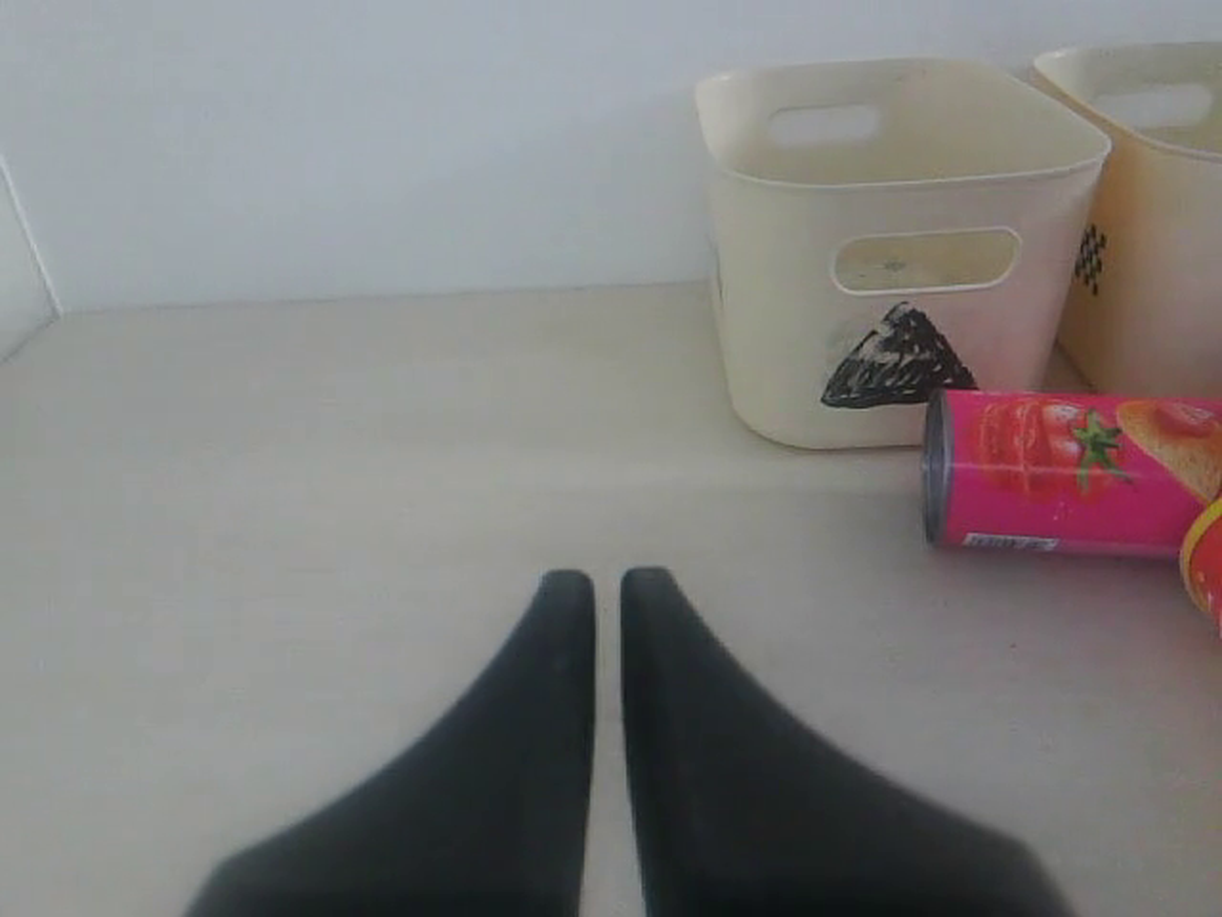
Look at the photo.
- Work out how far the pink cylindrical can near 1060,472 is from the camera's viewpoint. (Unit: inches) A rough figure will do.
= 14
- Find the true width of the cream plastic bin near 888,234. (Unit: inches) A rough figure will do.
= 6
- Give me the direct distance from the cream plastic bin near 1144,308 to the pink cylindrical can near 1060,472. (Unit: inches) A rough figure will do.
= 6
